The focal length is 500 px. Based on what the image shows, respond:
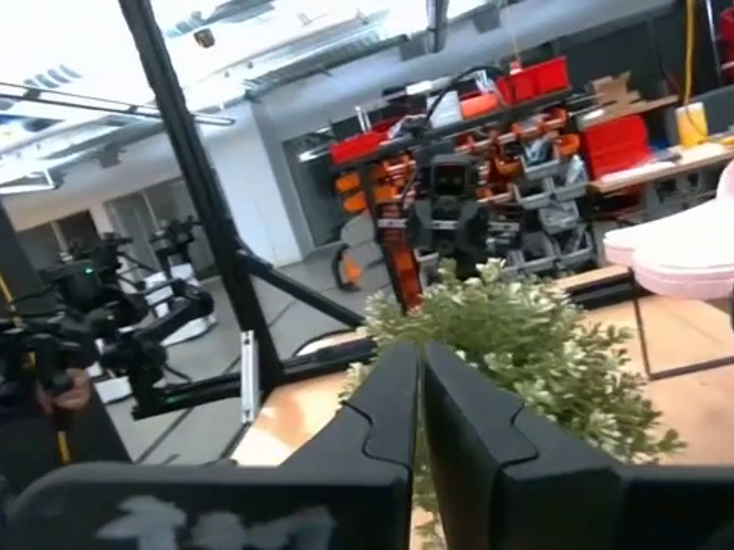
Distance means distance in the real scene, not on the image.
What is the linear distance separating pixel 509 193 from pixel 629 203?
2.055 feet

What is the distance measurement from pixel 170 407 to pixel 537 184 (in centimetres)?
177.8

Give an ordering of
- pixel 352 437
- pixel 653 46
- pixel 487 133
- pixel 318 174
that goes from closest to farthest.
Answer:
pixel 352 437
pixel 487 133
pixel 653 46
pixel 318 174

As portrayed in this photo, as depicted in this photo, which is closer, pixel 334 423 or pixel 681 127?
pixel 334 423

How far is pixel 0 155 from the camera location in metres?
4.294

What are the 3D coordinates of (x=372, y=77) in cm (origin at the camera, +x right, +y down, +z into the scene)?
(5.1, -183.4, 457.4)

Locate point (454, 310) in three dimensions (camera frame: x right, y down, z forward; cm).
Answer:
(5.0, 2.0, 27.9)

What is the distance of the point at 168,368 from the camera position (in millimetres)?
895

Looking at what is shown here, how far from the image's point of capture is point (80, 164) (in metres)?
4.391

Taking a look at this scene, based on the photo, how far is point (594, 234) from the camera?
87.24 inches

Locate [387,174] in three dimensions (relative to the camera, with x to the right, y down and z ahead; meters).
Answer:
(0.110, -0.530, 2.621)

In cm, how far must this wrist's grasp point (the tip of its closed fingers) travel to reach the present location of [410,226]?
50.0

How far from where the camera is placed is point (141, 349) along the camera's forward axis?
0.861 meters

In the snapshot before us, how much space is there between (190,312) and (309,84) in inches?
162.99

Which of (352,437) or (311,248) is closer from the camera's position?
(352,437)

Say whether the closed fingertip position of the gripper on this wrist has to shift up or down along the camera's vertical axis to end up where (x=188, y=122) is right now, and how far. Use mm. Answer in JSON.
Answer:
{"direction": "up", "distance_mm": 242}

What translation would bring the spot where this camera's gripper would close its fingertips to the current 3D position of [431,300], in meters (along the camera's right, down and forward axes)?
(0.027, -0.004, 0.180)

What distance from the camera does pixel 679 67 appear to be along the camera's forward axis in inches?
144.28

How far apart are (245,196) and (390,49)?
1912 millimetres

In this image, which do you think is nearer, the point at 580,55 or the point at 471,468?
the point at 471,468

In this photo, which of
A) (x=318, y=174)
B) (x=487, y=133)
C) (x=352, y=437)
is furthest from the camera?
(x=318, y=174)

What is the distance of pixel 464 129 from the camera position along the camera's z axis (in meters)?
2.155

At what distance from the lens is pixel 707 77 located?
3786mm

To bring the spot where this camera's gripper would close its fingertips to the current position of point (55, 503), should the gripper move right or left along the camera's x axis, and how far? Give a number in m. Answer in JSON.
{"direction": "left", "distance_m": 0.033}

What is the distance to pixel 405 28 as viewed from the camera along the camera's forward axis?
4468mm

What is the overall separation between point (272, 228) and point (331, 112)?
1.220 meters

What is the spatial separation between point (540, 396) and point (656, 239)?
9.04 inches
